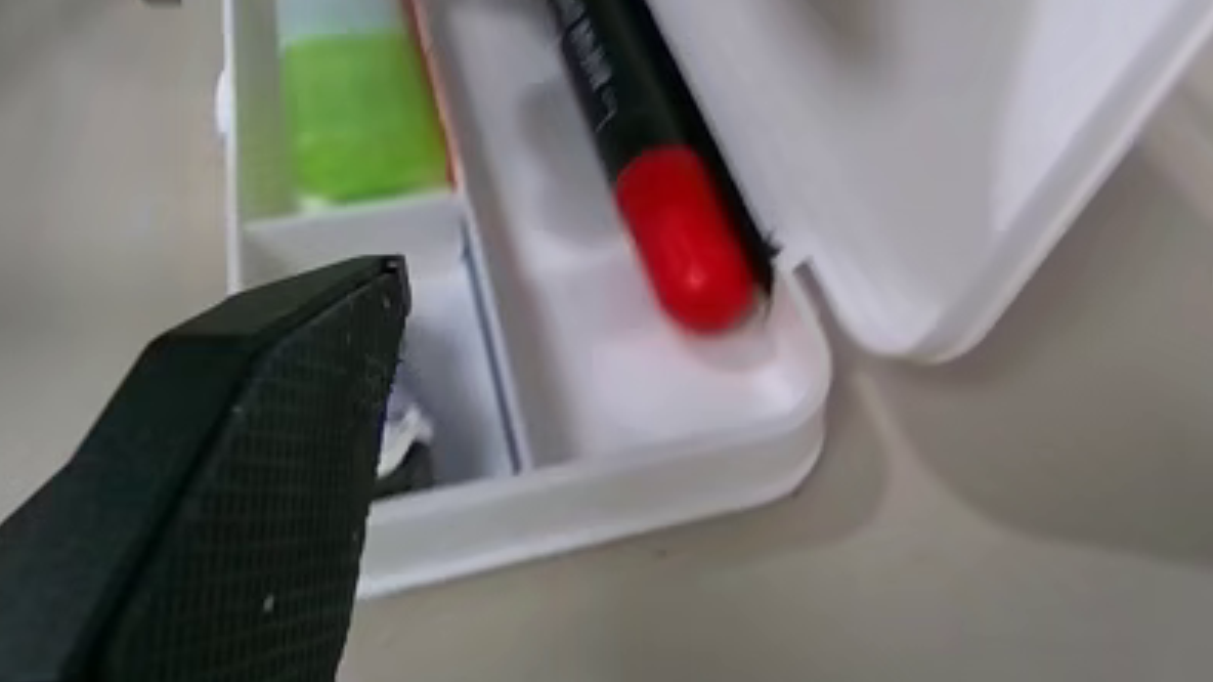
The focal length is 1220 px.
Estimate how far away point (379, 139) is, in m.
0.226
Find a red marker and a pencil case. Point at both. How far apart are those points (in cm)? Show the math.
Red marker: at (634, 105), depth ≈ 23.6 cm
Pencil case: at (581, 321), depth ≈ 21.7 cm
Offset across the image ≈ 4.0 cm
Depth offset = 23.6 - 21.7 = 1.9 cm
Distance = √(offset across the image² + depth offset²) = √(4.0² + 1.9²) = 4.4 cm
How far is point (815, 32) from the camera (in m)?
0.230
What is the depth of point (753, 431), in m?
0.183
